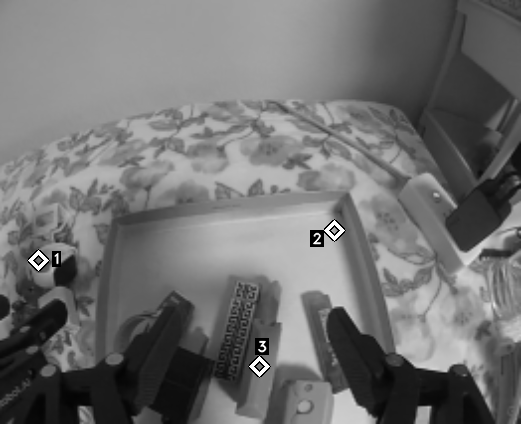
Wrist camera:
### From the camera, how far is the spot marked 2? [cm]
23.4 cm

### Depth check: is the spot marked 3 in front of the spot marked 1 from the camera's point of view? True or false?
True

